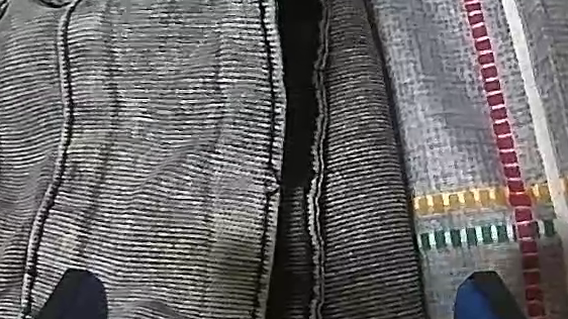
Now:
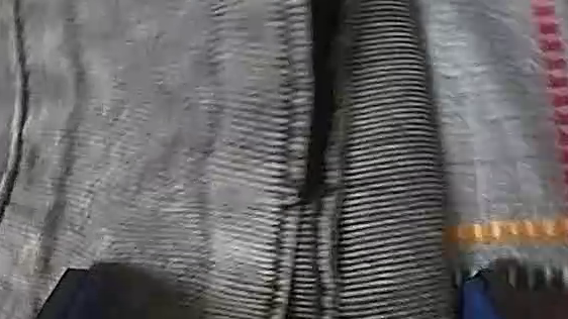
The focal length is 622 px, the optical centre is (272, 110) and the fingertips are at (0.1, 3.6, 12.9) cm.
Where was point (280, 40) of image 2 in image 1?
[264, 67]
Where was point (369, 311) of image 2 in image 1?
[350, 264]
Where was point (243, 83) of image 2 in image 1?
[237, 99]
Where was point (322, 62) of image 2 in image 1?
[302, 80]
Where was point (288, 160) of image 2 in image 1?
[271, 154]
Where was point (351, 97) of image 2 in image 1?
[327, 106]
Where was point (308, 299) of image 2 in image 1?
[300, 259]
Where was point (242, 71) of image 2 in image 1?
[236, 90]
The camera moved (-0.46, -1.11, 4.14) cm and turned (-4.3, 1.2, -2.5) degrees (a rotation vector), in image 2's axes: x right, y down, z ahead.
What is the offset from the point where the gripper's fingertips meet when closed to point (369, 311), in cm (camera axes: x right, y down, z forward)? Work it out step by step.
Same point in image 1: (350, 264)
Lens distortion: small
Without the rotation = (350, 264) rotated by (4.3, -1.2, 2.5) degrees = (330, 218)
Parallax in y = 218 - 311 = -93 px
Pixels from centre = 218 - 110 = 108 px
Depth = (focal length × move down - pixels from centre × move ahead) / parallax = (622 × (-1.11) - 108 × 4.14) / (-93) = (-690.42 - 447.12) / (-93) = -1137.54 / (-93) = 12.2 cm
Right of the camera ≈ 2.0 cm
Down from the camera ≈ 4.2 cm
From the fingertips = (right, down, depth) - fingertips = (2.0, 4.2, 12.2) - (0.1, 3.6, 12.9) = (1.9, 0.6, -0.7) cm
Between the fingers? yes
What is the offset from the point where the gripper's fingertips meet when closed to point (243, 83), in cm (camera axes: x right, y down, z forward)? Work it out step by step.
Same point in image 1: (237, 99)
Lens distortion: small
Without the rotation = (237, 99) rotated by (4.3, -1.2, 2.5) degrees = (225, 50)
Parallax in y = 50 - 83 = -33 px
Pixels from centre = 50 - 110 = -60 px
Depth = (focal length × move down - pixels from centre × move ahead) / parallax = (622 × (-1.11) - (-60) × 4.14) / (-33) = (-690.42 - (-248.4)) / (-33) = -442.02 / (-33) = 13.4 cm
Right of the camera = (x - centre x) × depth / focal length = (243 - 272) × 13.4 / 622 = -0.6 cm
Down from the camera = (y - centre y) × depth / focal length = (83 - 110) × 13.4 / 622 = -0.6 cm
From the fingertips = (right, down, depth) - fingertips = (-0.6, -0.6, 13.4) - (0.1, 3.6, 12.9) = (-0.7, -4.2, 0.5) cm
Between the fingers? no
